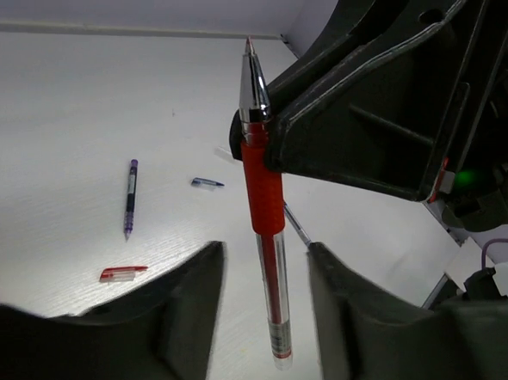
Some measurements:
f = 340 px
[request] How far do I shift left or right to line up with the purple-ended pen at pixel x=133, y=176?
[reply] Close to 7.3 in left.
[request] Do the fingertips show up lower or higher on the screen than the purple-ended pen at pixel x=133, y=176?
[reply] In the 2D image, the fingertips appear lower than the purple-ended pen at pixel x=133, y=176.
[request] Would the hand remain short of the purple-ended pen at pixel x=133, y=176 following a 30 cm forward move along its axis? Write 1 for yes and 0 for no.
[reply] 0
